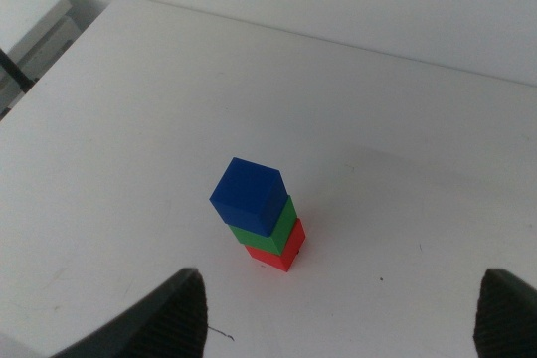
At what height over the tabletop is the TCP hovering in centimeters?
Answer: To bring its tips level with the tabletop, the hand must descend 38.1 centimeters.
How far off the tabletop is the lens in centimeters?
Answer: The lens's height over the tabletop is 49.9 centimeters.
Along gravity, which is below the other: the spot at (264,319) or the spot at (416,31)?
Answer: Of the spot at (264,319) and the spot at (416,31), the spot at (264,319) is lower.
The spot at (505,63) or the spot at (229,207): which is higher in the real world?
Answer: The one that's higher is the spot at (229,207).
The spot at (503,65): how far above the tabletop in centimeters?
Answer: Relative to the tabletop, the height of the spot at (503,65) is 1.6 centimeters.
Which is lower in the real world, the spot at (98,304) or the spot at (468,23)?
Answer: The one that's lower is the spot at (98,304).
